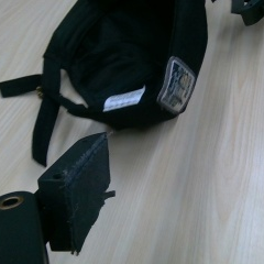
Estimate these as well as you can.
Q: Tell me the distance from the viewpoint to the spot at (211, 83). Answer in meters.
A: 0.273m
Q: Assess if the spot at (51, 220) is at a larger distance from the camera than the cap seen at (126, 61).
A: no
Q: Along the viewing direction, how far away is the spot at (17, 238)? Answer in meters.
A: 0.057m
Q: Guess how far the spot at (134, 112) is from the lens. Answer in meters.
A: 0.198m
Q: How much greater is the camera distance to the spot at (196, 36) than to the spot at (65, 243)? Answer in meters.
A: 0.113m
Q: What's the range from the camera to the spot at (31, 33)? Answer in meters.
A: 0.358m
